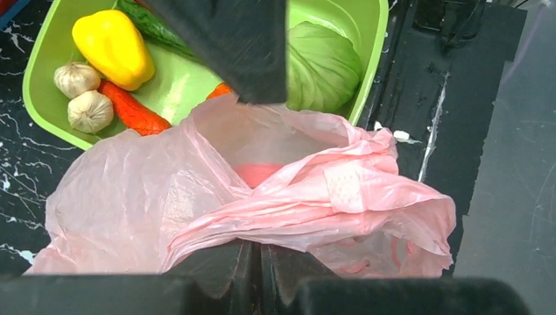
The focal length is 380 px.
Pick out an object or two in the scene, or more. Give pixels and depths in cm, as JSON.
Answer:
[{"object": "cabbage", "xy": [322, 65], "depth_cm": 36.0}]

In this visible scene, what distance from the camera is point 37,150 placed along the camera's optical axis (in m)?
0.472

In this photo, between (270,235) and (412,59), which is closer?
(270,235)

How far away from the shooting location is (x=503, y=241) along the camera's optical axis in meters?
0.392

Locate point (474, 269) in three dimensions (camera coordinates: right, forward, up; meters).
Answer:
(0.200, 0.389, -0.114)

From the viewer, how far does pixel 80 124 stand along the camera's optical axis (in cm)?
41.3

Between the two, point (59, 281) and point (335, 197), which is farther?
point (335, 197)

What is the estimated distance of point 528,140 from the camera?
0.410m

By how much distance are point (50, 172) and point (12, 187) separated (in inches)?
2.16

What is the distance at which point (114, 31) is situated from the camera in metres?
0.418

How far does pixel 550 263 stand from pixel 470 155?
0.130 metres

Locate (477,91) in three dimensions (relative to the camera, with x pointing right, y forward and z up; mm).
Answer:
(220, 426, 72)

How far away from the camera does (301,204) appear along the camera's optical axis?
0.107 meters

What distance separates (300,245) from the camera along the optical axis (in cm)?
10.0

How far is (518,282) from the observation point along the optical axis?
0.383 meters

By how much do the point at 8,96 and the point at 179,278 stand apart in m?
0.588

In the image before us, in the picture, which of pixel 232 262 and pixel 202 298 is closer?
pixel 202 298

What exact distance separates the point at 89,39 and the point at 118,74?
4.7cm
